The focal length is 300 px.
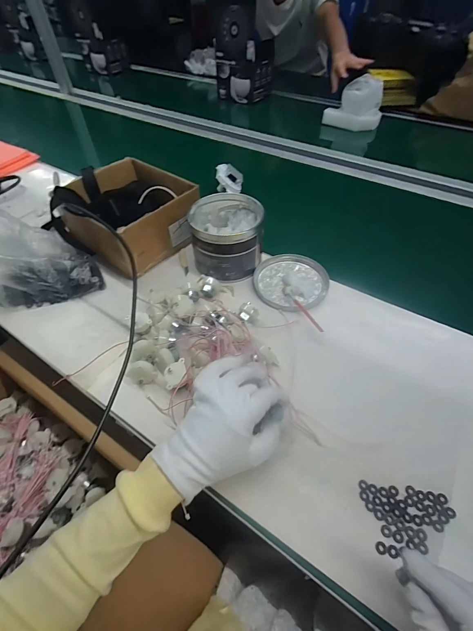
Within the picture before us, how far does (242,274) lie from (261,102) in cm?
98.8

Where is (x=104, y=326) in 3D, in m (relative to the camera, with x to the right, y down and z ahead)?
(-0.211, 0.017, 0.479)

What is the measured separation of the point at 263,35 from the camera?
4.208ft

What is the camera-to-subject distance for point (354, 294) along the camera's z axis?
0.507m

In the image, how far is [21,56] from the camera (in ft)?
5.284

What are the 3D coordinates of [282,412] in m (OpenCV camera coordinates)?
(0.053, 0.113, 0.347)

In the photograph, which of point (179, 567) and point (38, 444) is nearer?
point (179, 567)

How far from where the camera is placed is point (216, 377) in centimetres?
34.8

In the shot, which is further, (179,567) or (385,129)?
(385,129)

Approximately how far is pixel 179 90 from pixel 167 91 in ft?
0.208

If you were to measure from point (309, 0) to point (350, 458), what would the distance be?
5.191ft

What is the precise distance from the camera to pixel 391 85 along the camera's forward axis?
0.983 meters

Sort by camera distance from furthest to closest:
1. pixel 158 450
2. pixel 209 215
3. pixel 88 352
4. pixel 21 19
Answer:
pixel 21 19
pixel 209 215
pixel 88 352
pixel 158 450

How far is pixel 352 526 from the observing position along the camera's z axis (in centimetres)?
30.8

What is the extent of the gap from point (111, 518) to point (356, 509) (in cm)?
24.5

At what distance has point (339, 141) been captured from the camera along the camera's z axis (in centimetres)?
102.9

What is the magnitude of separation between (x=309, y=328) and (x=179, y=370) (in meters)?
0.211

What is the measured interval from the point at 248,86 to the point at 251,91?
1.8 cm

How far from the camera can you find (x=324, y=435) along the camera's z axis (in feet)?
1.180

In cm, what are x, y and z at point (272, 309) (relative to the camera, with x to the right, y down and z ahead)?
(5.9, -1.0, 49.5)

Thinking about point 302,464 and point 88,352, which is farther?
point 88,352

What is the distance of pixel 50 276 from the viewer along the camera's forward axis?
0.497 meters

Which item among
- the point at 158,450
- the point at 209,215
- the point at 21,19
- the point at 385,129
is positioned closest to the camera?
the point at 158,450
